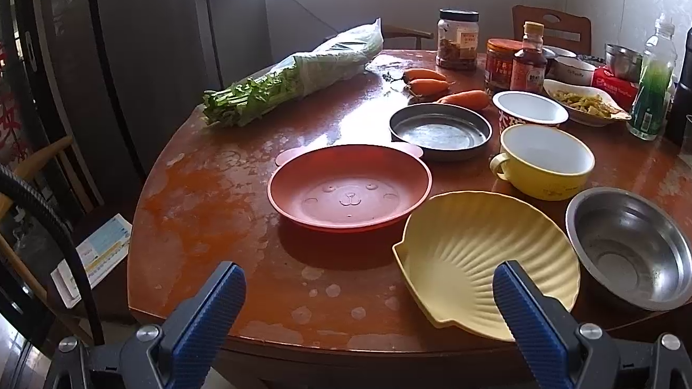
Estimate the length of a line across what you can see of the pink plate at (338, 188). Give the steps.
Actual size ≈ 15.5 cm
Edges: (268, 190), (430, 186)
Size in the image = √((430 - 268)² + (190 - 186)²) = 162 px
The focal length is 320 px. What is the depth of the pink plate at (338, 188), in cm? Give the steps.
Distance from the camera = focal length × actual size / size in the image = 320 × 15.5 / 162 = 30.6 cm
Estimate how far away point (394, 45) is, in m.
1.46
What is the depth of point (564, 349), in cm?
6.2
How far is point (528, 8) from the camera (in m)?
1.19
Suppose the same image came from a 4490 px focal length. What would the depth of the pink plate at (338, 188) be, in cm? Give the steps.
Distance from the camera = focal length × actual size / size in the image = 4490 × 15.5 / 162 = 429.6 cm
